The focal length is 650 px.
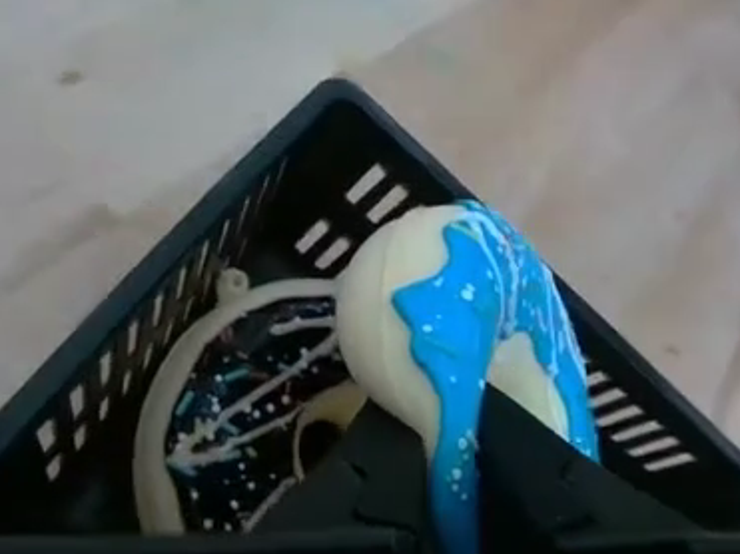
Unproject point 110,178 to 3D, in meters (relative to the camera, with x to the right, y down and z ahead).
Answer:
(-0.067, -0.025, 0.167)

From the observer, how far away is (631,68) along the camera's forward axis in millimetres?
315

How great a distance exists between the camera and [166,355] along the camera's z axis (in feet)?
0.478

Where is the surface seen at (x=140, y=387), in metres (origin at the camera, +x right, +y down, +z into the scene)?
(-0.051, 0.025, 0.143)

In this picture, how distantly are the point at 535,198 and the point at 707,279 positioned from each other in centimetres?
10.1

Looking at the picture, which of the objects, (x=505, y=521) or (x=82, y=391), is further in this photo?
(x=82, y=391)

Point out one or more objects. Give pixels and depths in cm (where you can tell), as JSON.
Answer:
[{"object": "basket", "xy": [126, 385]}, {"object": "dark sprinkled donut", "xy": [226, 405], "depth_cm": 13.6}]

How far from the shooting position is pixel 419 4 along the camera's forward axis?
9.92 inches

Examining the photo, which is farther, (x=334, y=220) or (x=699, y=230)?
(x=699, y=230)

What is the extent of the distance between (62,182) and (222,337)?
6.0 cm

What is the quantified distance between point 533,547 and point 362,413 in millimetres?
34

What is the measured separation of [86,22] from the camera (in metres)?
0.178

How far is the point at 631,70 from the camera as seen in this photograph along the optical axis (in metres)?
0.314

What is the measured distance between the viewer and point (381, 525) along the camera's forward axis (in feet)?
0.196

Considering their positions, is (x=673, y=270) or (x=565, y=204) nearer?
(x=565, y=204)

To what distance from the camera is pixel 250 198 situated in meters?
0.134

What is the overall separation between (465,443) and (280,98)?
0.149 metres

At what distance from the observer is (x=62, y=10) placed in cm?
17.5
